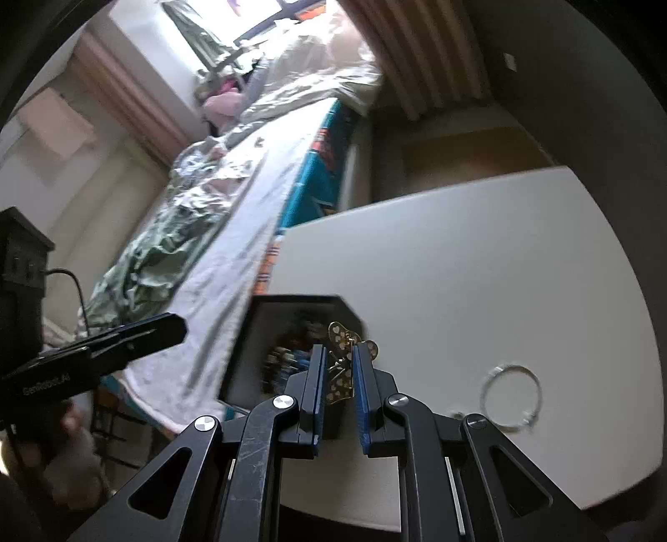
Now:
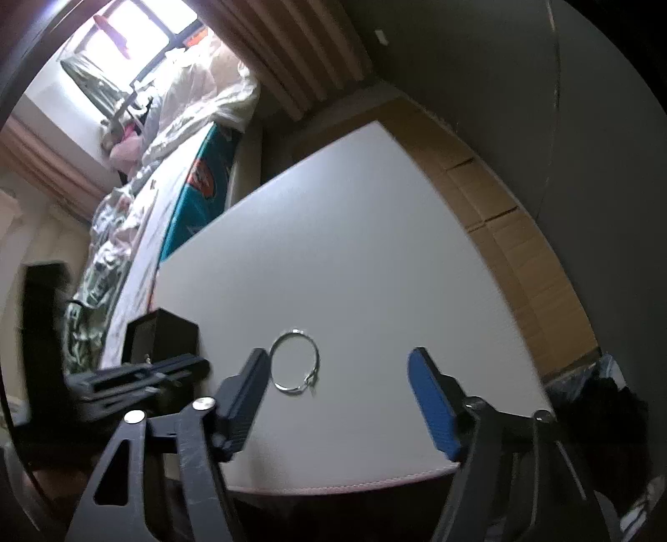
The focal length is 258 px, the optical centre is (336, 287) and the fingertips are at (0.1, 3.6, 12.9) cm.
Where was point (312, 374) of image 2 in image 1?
[533, 415]
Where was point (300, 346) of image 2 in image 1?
[522, 382]
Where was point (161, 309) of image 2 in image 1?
[338, 297]
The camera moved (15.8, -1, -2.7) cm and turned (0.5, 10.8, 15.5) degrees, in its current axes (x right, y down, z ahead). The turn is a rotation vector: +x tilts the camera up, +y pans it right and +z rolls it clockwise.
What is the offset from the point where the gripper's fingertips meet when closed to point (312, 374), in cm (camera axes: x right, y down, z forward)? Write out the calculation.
Same point in image 1: (533, 415)
Lens distortion: too large to triangulate
Depth by eye ~ 18.7 cm
Right of the camera ~ -1.8 cm
Down from the camera ~ 6.7 cm
Offset = (right, down, depth) - fingertips = (-1.8, 6.7, 18.7) - (0.1, 3.6, 12.9) = (-1.9, 3.1, 5.8) cm
Would closing now pinch that exact spot? no
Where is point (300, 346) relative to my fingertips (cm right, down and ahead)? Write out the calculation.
Same point in image 1: (522, 382)
Lens distortion: too large to triangulate
Depth by eye ~ 20.4 cm
Right of the camera ~ -3.0 cm
Down from the camera ~ 4.8 cm
Offset = (right, down, depth) - fingertips = (-3.0, 4.8, 20.4) - (0.1, 3.6, 12.9) = (-3.1, 1.2, 7.5) cm
Would closing now pinch that exact spot? no
